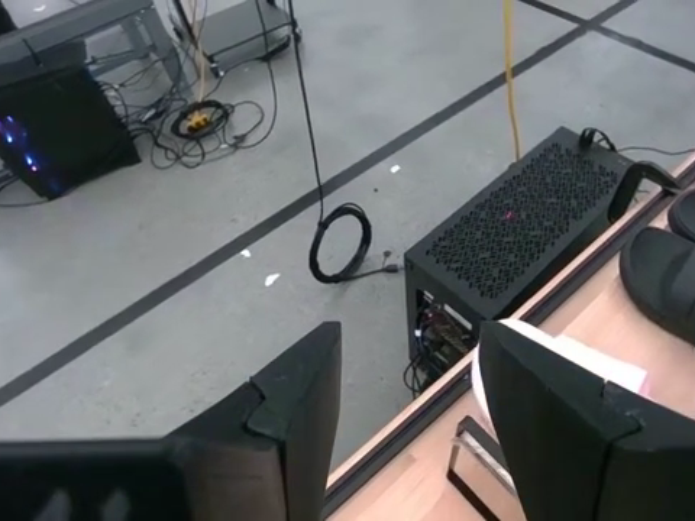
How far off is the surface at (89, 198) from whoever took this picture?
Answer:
7.1 ft.
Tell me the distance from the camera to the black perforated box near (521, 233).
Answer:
3.3 ft.
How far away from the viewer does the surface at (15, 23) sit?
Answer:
6.5 ft.
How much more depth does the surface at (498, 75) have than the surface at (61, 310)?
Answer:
1.7 ft.
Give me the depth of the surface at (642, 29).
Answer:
8.0 ft.
